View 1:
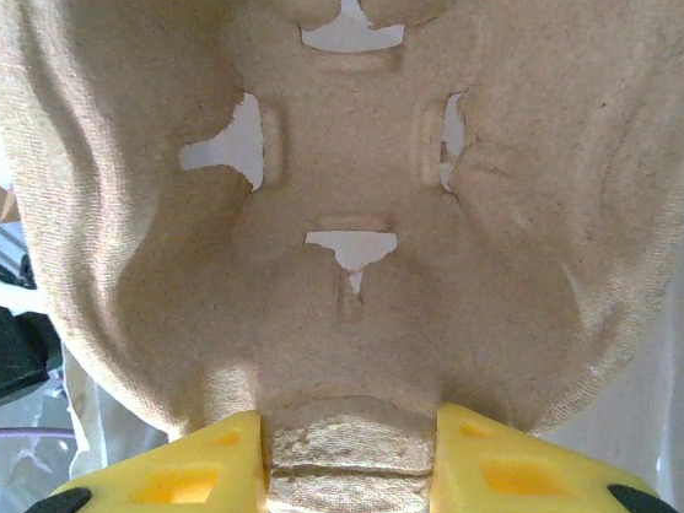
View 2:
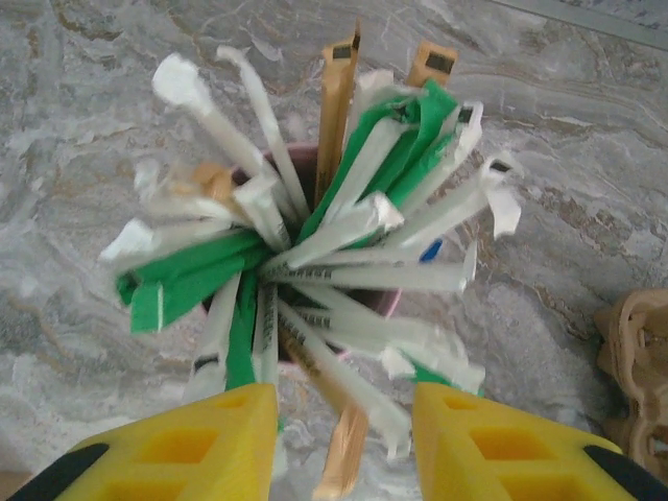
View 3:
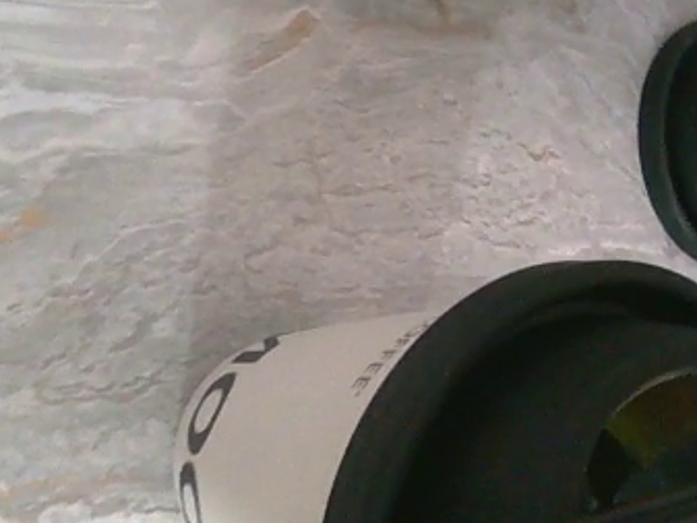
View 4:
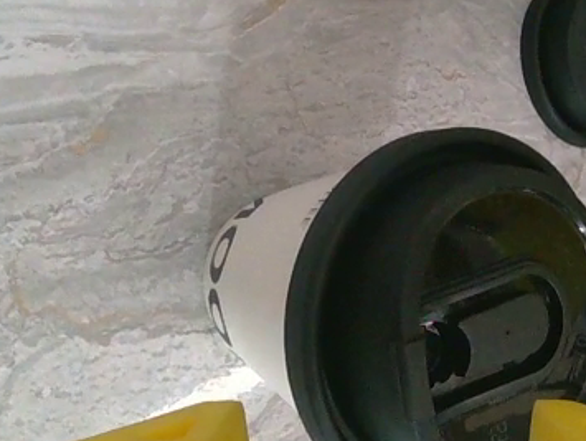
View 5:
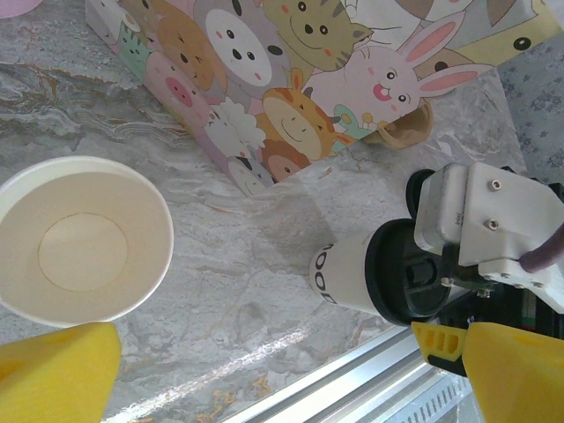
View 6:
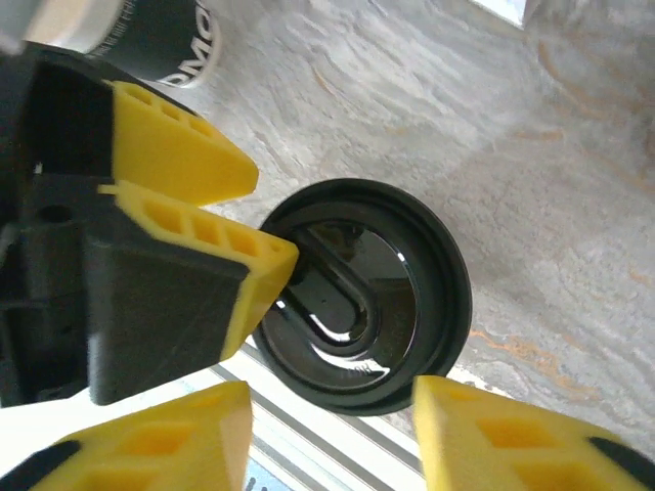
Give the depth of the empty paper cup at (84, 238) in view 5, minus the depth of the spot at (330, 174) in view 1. 14.9 cm
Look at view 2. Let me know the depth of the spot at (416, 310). 37.1 cm
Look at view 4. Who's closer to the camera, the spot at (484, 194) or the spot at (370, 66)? the spot at (484, 194)
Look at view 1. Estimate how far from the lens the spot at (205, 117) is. 9.6 cm
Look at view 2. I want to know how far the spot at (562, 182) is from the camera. 42.4 cm
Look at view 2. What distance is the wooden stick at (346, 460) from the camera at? 13.7 cm
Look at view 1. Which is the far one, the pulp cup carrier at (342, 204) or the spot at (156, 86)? the pulp cup carrier at (342, 204)
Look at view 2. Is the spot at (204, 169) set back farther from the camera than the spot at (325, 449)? nope
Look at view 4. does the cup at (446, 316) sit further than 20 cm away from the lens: nope
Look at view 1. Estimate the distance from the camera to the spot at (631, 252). 7.7 cm
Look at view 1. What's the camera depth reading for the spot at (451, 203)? 11.4 cm
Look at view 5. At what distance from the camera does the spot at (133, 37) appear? 26.8 cm
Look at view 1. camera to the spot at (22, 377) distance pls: 40.8 cm
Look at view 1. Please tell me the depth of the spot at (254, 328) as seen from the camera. 10.2 cm
